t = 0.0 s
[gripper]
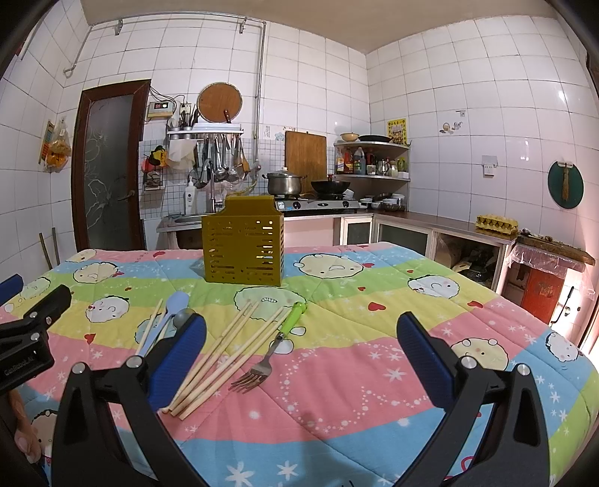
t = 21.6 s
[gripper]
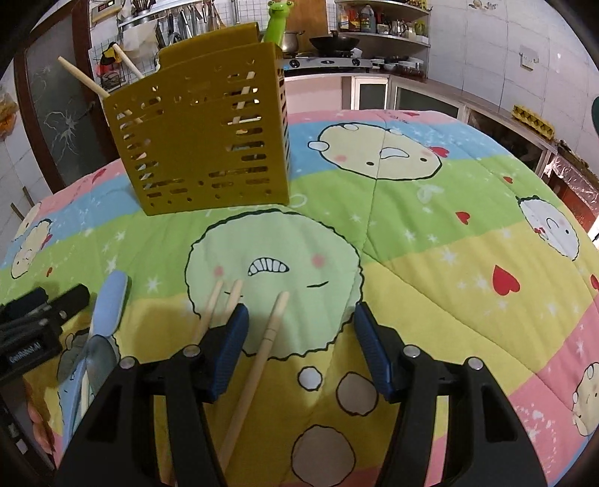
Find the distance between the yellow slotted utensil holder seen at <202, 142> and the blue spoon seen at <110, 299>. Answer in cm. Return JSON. {"estimate_cm": 13.7}
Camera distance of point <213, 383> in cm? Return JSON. {"estimate_cm": 6.4}
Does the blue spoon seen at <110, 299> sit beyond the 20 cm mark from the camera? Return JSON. {"estimate": false}
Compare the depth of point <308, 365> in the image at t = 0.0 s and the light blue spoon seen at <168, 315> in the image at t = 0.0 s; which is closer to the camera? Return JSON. {"estimate": "point <308, 365> in the image at t = 0.0 s"}
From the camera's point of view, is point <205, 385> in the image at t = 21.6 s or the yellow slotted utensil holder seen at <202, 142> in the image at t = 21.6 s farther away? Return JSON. {"estimate": "yellow slotted utensil holder seen at <202, 142> in the image at t = 21.6 s"}
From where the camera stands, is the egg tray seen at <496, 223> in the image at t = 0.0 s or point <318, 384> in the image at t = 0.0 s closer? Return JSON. {"estimate": "point <318, 384> in the image at t = 0.0 s"}
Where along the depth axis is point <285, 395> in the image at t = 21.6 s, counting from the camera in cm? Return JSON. {"estimate_cm": 9.4}
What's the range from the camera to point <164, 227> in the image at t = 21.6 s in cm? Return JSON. {"estimate_cm": 17.9}
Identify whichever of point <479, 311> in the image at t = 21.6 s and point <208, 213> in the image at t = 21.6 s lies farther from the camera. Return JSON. {"estimate": "point <208, 213> in the image at t = 21.6 s"}
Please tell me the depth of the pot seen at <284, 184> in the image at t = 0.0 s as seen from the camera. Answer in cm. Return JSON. {"estimate_cm": 154.3}
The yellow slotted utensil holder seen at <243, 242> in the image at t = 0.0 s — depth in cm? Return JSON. {"estimate_cm": 41.3}
